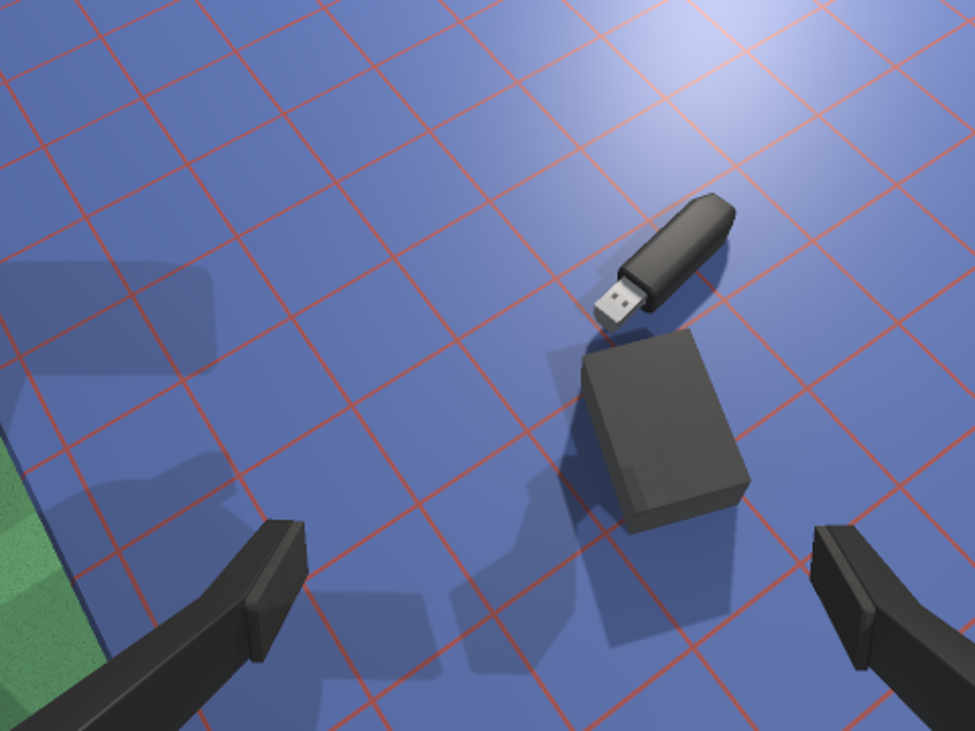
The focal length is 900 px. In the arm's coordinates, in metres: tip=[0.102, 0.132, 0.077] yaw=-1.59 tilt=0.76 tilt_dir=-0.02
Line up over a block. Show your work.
Block: at (663, 431)
Where the gripper would land if it went straight down: (558, 632)
Offset right in the image ≈ 0.024 m
Offset up in the image ≈ 0.042 m
Image right, in the arm's axes = (cos(yaw), sin(yaw)) = (cos(-1.59), sin(-1.59)) = (-0.019, -1.000)
Image up, in the arm's axes = (-sin(yaw), cos(yaw)) = (1.000, -0.019)
Move = offset right × image right + offset up × image up = 0.024 × (-0.019, -1.000) + 0.042 × (1.000, -0.019) = (0.042, -0.025) m
Target = tip + move = (0.102, 0.132) + (0.042, -0.025) = (0.144, 0.107) m
Distance to move = √(0.042² + (-0.025)²) = 0.049 m
Lined up before the move (within 0.02 m)? 0.049 ≥ 0.02, so no
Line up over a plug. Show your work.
Plug: at (667, 260)
Where the gripper would land if it went straight down: (558, 632)
Offset right in the image ≈ 0.028 m
Offset up in the image ≈ 0.092 m
Image right, in the arm's axes = (cos(yaw), sin(yaw)) = (cos(-1.59), sin(-1.59)) = (-0.019, -1.000)
Image up, in the arm's axes = (-sin(yaw), cos(yaw)) = (1.000, -0.019)
Move = offset right × image right + offset up × image up = 0.028 × (-0.019, -1.000) + 0.092 × (1.000, -0.019) = (0.091, -0.030) m
Target = tip + move = (0.102, 0.132) + (0.091, -0.030) = (0.193, 0.102) m
Distance to move = √(0.091² + (-0.030)²) = 0.096 m
Lined up before the move (within 0.02 m)? 0.096 ≥ 0.02, so no
